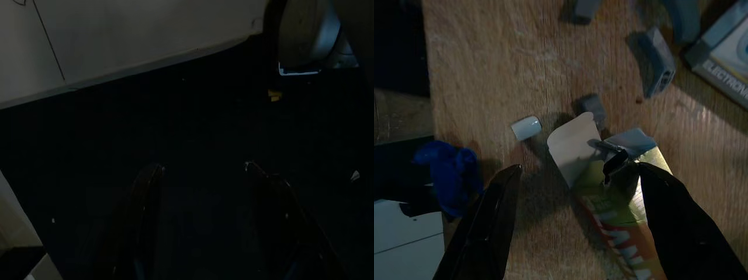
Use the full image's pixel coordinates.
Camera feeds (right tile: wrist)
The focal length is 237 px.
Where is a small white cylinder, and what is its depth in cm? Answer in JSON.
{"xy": [526, 127], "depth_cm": 13.0}
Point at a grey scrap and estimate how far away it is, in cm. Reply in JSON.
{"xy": [591, 106], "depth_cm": 12.6}
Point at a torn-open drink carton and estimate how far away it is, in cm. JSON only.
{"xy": [614, 192], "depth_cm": 11.1}
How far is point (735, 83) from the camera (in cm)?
12.3
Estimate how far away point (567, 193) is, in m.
0.14
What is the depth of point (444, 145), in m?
0.12
